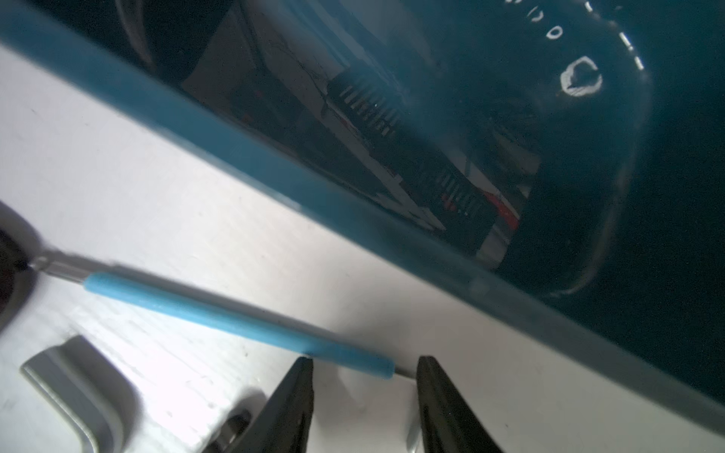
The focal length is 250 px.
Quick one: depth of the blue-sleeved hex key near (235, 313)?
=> 9.2 cm
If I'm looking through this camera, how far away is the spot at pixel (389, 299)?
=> 10.4 cm
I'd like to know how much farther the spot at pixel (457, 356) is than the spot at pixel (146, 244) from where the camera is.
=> 2.3 cm
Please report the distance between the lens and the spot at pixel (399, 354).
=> 10.4 cm
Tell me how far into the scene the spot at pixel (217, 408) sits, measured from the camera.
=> 9.0 cm
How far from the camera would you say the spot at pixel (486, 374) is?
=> 11.2 cm
